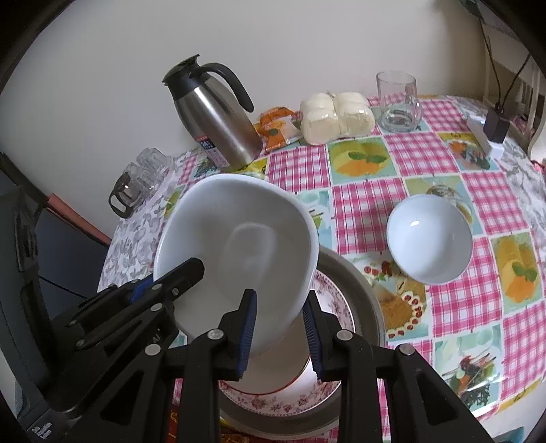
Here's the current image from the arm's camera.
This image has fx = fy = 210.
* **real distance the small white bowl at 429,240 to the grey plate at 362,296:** 0.13 m
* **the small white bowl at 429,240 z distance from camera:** 0.22 m
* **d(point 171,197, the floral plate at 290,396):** 0.54 m
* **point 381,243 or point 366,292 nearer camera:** point 366,292
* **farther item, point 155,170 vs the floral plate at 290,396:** point 155,170
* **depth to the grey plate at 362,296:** 0.19 m
